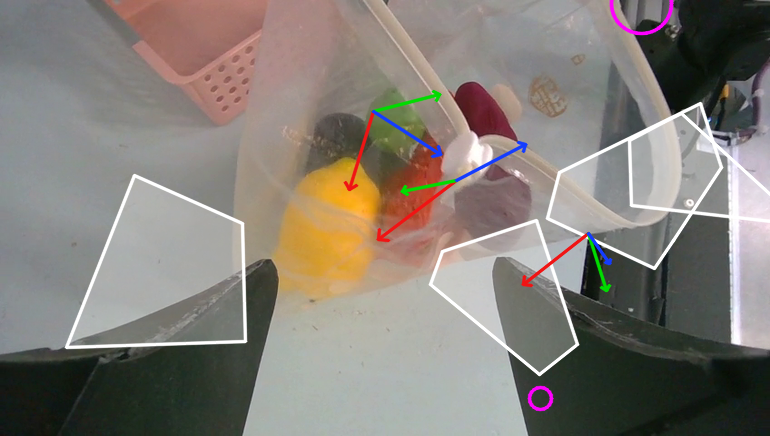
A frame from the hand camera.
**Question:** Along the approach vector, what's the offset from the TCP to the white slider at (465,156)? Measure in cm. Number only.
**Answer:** 1.0

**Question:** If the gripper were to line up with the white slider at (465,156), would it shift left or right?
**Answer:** right

